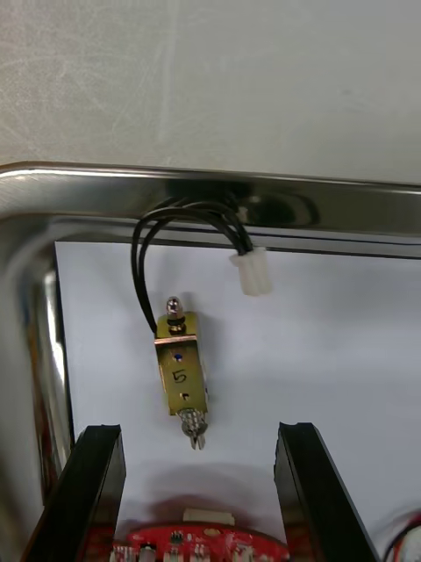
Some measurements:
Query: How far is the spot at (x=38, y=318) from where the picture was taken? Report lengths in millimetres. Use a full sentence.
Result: The distance between the lens and the spot at (x=38, y=318) is 114 mm.
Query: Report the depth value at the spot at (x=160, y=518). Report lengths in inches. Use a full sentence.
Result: Measured from the camera, the spot at (x=160, y=518) is 5.9 in away.
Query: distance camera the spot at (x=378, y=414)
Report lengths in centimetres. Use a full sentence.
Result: Along the camera's viewing axis, the spot at (x=378, y=414) is 13.3 cm out.
